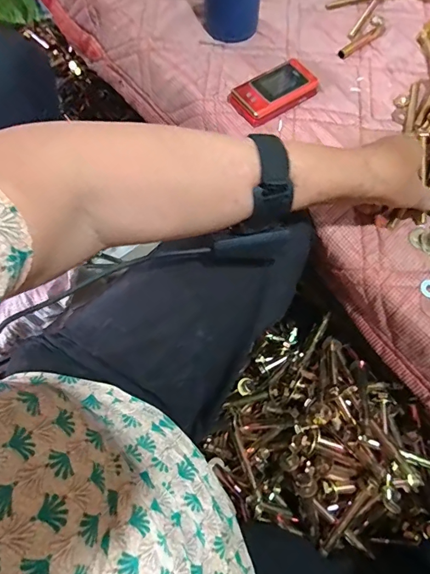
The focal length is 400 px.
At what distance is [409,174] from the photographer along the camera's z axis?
364mm

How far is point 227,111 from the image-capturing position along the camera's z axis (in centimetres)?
51.2

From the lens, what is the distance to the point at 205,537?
325 millimetres

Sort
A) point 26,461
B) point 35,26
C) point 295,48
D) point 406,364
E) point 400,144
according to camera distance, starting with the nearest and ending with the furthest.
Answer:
point 26,461, point 400,144, point 406,364, point 295,48, point 35,26

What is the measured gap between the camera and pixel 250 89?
0.504 meters

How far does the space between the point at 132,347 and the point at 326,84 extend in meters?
0.419

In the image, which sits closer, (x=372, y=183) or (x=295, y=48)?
(x=372, y=183)

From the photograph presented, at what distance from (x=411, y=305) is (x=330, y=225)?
0.119m

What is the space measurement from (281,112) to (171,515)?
1.501 ft

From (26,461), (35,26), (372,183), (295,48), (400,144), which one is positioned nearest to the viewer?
(26,461)

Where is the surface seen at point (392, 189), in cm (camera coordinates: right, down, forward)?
(15.5, -8.6, 35.0)

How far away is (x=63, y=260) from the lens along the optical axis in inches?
10.28

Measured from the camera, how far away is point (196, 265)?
392mm

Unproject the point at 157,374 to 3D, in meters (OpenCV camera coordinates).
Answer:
(-0.058, 0.089, 0.408)

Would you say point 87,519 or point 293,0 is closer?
point 87,519

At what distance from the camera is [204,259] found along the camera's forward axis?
0.391m

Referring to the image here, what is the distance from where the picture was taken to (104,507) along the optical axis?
24.5cm

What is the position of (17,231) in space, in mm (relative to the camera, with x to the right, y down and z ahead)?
(-99, -28, 204)

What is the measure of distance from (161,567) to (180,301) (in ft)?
0.703

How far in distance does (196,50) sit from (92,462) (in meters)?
0.525

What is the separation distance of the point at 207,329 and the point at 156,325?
0.174 ft

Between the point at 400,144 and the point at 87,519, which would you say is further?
the point at 400,144

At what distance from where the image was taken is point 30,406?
235mm
